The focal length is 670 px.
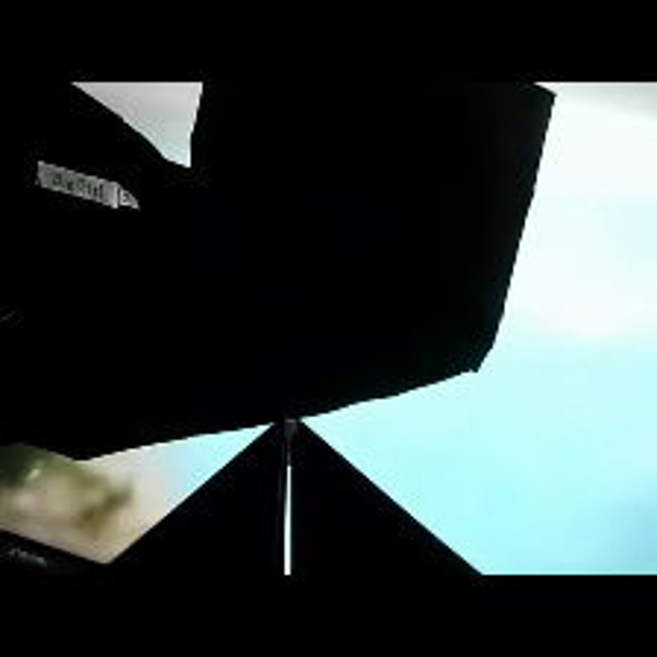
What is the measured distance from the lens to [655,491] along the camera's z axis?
14.82 inches
